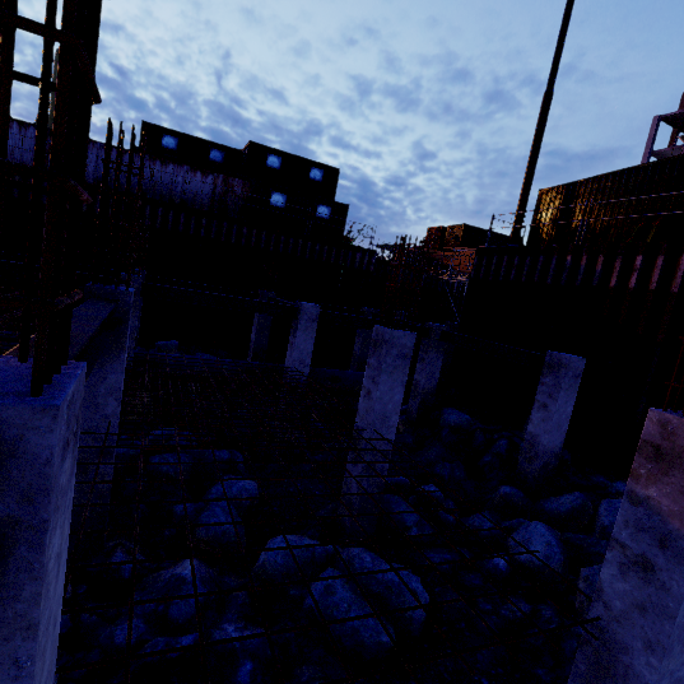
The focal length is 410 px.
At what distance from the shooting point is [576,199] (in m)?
14.7

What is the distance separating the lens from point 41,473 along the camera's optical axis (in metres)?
1.31

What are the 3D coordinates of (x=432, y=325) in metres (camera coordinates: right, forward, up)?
(3.13, 14.52, 0.59)

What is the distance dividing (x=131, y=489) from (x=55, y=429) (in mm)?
8410

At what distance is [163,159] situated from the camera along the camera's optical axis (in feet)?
66.7

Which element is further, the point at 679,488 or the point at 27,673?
the point at 679,488

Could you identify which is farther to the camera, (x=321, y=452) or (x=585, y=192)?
(x=585, y=192)

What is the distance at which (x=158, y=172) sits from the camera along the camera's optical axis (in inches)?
801

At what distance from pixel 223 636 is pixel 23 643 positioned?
381 cm

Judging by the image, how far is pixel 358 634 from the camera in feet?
17.6

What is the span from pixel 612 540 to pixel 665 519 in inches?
21.2

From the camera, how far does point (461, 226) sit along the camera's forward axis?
37.4 metres

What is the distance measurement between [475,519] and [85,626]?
7.72m

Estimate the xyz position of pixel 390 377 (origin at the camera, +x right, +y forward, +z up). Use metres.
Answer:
(0.90, 7.89, -0.68)

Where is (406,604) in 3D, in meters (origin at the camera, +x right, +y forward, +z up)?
(0.93, 6.02, -3.84)

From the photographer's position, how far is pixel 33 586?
1364mm

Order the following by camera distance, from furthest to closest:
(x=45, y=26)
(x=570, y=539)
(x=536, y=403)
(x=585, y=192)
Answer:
(x=585, y=192) > (x=536, y=403) > (x=570, y=539) > (x=45, y=26)

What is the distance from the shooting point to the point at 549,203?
15903 millimetres

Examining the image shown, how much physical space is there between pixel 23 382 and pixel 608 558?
4.80 m

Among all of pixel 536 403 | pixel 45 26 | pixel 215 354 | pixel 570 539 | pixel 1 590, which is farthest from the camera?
pixel 215 354

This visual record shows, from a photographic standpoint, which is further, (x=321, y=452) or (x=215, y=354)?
(x=215, y=354)

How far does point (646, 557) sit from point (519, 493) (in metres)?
6.23

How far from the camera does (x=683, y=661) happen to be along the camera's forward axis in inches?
144
